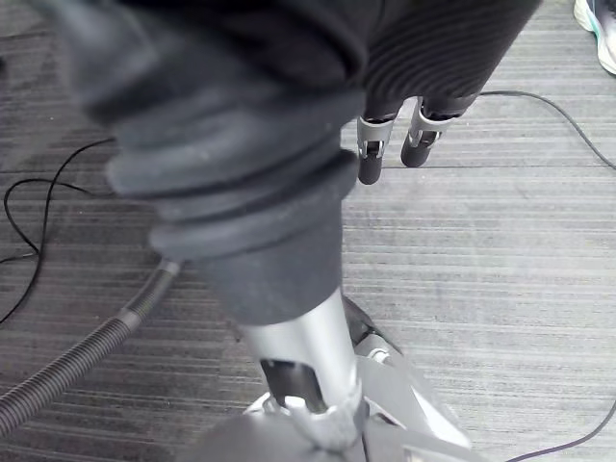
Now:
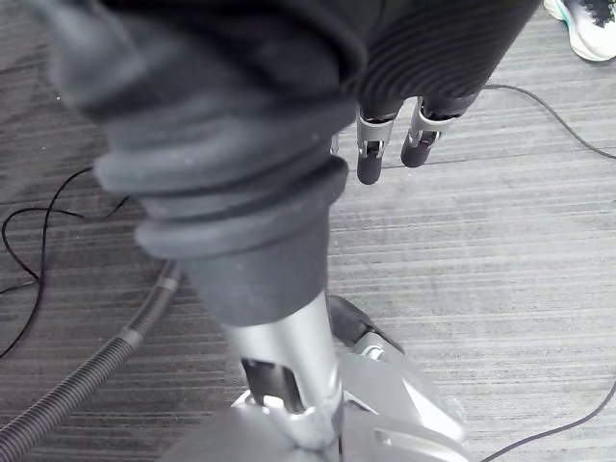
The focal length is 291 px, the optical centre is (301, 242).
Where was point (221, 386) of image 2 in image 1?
[216, 374]
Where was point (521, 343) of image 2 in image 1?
[522, 356]
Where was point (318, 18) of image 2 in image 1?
on the gripper
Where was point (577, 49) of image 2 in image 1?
[604, 63]
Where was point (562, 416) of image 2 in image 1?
[557, 433]
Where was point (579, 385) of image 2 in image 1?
[577, 403]
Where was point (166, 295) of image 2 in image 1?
[167, 278]
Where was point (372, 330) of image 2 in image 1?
[373, 332]
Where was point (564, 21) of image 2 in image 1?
[593, 33]
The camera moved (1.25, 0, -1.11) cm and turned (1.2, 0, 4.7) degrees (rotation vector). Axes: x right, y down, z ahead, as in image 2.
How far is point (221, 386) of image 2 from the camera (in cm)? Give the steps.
Match in image 1: (216, 374)
Lens distortion: small
Without the rotation = (216, 374) rotated by (-1.2, 0, -4.7) degrees = (227, 388)
Shift in x = 227 − 221 = 6 px, too small to triangulate
Depth ≈ 53.0 cm
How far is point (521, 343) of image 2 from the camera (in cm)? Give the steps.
Match in image 1: (522, 356)
Lens distortion: small
Without the rotation = (522, 356) rotated by (-1.2, 0, -4.7) degrees = (533, 344)
Shift in x = 533 − 521 = 12 px
Pixels from centre = 533 − 301 = 232 px
Depth = (focal length × move right − pixels from centre × move ahead) / shift = (291 × 1.25 − 232 × (-1.11)) / 12 = (363.75 − (-257.52)) / 12 = 621.27 / 12 = 51.8 cm
